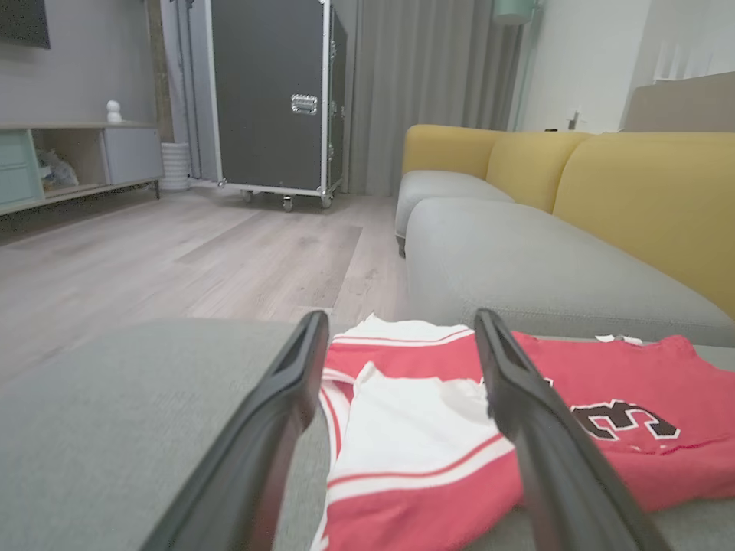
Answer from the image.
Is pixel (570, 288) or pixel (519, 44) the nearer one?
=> pixel (570, 288)
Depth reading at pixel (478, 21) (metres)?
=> 3.19 m
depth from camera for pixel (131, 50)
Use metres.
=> 2.84 m
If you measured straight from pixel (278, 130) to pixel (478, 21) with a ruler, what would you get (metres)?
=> 2.09 m
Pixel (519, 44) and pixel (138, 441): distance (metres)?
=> 3.95 m
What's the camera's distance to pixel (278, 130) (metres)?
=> 2.48 m
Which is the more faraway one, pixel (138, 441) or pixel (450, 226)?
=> pixel (450, 226)
